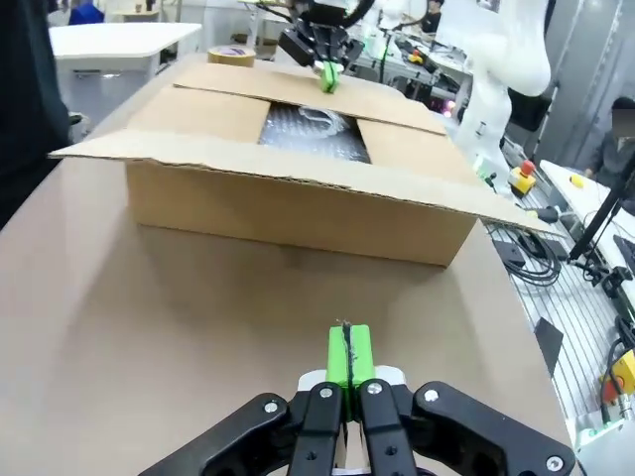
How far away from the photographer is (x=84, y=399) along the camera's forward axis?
20.0 centimetres

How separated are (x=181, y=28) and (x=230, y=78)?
1.076 m

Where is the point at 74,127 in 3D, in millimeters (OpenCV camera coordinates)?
(-969, -463, 1166)

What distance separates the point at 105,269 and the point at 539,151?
413.9 centimetres

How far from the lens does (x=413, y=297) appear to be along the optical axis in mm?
344

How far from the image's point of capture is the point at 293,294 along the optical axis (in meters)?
0.319

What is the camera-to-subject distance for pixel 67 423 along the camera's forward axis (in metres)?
0.182

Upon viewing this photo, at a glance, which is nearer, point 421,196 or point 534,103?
point 421,196

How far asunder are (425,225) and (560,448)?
295 mm

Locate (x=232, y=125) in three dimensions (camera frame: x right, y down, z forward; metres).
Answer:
(-0.077, -0.109, 0.318)

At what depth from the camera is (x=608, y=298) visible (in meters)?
0.654

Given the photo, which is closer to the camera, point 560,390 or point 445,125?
point 560,390

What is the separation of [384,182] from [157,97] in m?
0.264

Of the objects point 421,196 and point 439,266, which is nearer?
point 421,196

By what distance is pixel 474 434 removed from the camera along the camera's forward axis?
0.260 feet

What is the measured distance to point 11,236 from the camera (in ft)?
0.926

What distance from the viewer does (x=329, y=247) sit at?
0.364 metres

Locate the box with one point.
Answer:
(299, 189)
